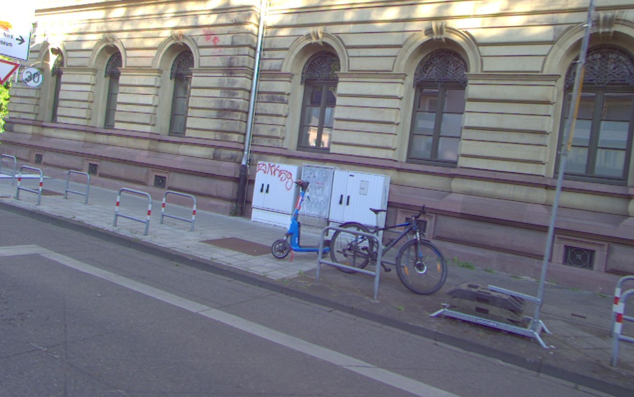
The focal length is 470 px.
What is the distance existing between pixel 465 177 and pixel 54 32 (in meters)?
14.8

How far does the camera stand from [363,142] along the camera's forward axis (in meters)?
10.4

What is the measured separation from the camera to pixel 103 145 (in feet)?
50.1

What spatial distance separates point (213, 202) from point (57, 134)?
7517 millimetres

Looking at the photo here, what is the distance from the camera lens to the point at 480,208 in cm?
896

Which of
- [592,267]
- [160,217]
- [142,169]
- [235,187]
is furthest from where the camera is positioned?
[142,169]

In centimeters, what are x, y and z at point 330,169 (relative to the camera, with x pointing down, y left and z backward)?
(-61, -29, -1020)

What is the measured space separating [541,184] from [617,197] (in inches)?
49.2

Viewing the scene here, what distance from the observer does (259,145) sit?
1203cm

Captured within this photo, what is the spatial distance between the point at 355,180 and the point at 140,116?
293 inches

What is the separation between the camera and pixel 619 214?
826 cm

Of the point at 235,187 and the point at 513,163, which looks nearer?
the point at 513,163

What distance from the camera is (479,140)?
919cm

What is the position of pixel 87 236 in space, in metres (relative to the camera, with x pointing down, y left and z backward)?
(0.61, 3.91, -8.14)

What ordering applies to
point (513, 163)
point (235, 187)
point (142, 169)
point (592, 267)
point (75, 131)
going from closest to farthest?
point (592, 267) → point (513, 163) → point (235, 187) → point (142, 169) → point (75, 131)

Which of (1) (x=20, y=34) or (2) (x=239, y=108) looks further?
(1) (x=20, y=34)

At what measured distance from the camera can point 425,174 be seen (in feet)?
33.1

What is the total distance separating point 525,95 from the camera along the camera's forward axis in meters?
8.73

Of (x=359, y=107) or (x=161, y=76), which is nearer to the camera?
(x=359, y=107)

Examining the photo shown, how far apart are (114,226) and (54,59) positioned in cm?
1139

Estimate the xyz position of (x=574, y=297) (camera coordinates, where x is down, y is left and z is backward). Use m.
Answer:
(1.46, -3.97, -7.32)

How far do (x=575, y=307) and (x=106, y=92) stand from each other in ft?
47.9

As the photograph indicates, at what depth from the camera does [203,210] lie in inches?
478
